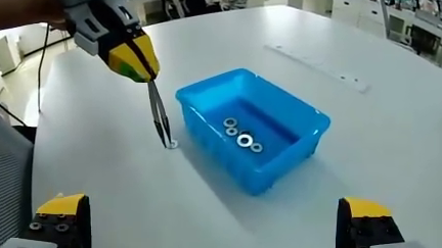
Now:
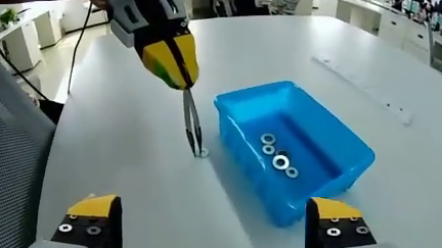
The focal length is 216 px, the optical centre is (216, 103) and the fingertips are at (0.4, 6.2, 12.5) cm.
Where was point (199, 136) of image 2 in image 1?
[167, 127]
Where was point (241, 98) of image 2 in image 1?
[200, 89]
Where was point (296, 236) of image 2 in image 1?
[270, 202]
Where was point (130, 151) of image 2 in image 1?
[104, 157]
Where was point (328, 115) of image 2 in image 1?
[283, 93]
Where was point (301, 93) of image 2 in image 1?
[255, 77]
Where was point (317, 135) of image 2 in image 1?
[275, 112]
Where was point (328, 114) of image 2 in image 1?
[283, 92]
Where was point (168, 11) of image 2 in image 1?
[123, 19]
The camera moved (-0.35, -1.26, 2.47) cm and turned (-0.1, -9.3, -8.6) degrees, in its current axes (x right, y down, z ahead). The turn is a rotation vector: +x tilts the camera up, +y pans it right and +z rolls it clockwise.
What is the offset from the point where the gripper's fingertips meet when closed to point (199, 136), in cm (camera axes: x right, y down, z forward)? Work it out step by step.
Match in image 1: (167, 127)
Lens distortion: small
Corrected for the turn = (167, 127) rotated by (0.1, 9.3, 8.6) degrees = (200, 121)
Parallax in y = 121 − 136 = -15 px
Pixels from centre = 121 − 103 = 18 px
Depth = (focal length × move down − pixels from centre × move ahead) ÷ parallax = (216 × (-1.26) − 18 × 2.47) ÷ (-15) = (-272.16 − 44.46) ÷ (-15) = -316.62 ÷ (-15) = 21.1 cm
Right of the camera = (x − centre x) × depth ÷ focal length = (199 − 216) × 21.1 ÷ 216 = -1.7 cm
Down from the camera = (y − centre y) × depth ÷ focal length = (136 − 103) × 21.1 ÷ 216 = 3.2 cm
From the fingertips = (right, down, depth) − fingertips = (-1.7, 3.2, 21.1) − (0.4, 6.2, 12.5) = (-2.1, -3.0, 8.6) cm
Between the fingers? no
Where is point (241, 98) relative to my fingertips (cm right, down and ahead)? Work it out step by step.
Match in image 1: (200, 89)
Lens distortion: small
Corrected for the turn = (200, 89) rotated by (0.1, 9.3, 8.6) degrees = (237, 89)
Parallax in y = 89 − 98 = -9 px, too small to triangulate
Depth by eye ≈ 27.7 cm
Right of the camera = (x − centre x) × depth ÷ focal length = (241 − 216) × 27.7 ÷ 216 = 3.2 cm
Down from the camera = (y − centre y) × depth ÷ focal length = (98 − 103) × 27.7 ÷ 216 = -0.6 cm
From the fingertips = (right, down, depth) − fingertips = (3.2, -0.6, 27.7) − (0.4, 6.2, 12.5) = (2.8, -6.8, 15.2) cm
Between the fingers? no
